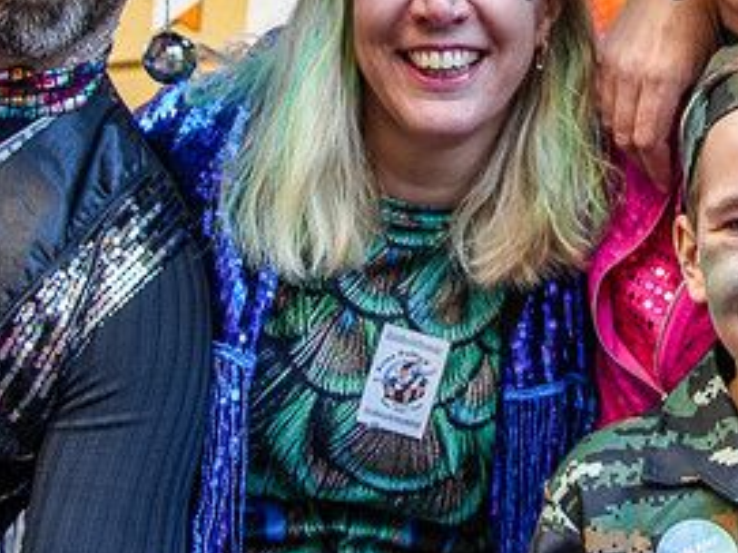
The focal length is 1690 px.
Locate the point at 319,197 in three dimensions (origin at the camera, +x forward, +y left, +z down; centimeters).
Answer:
(285, 8, -13)

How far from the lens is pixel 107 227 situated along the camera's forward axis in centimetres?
265

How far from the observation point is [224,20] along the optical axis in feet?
17.9

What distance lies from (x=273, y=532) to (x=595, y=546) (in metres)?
0.77

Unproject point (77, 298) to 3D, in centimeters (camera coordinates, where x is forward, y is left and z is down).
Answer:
(257, 42, 3)

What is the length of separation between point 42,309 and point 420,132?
0.70 metres

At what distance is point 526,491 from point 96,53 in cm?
100

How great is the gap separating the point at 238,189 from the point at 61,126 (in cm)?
33

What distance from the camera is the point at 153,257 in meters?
2.67

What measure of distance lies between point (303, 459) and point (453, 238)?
0.44 m

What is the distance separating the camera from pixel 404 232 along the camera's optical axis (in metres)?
2.89

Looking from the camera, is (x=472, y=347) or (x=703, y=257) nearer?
(x=703, y=257)

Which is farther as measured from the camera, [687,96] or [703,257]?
[687,96]

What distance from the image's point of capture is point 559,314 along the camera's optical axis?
112 inches

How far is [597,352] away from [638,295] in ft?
0.59

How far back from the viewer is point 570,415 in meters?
2.78

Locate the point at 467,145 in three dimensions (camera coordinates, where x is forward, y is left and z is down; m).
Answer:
(2.93, -0.17, -0.23)

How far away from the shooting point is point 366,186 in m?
2.90

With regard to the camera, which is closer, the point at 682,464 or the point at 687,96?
the point at 682,464

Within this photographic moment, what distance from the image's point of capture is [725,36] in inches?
108

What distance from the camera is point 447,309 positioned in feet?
9.33
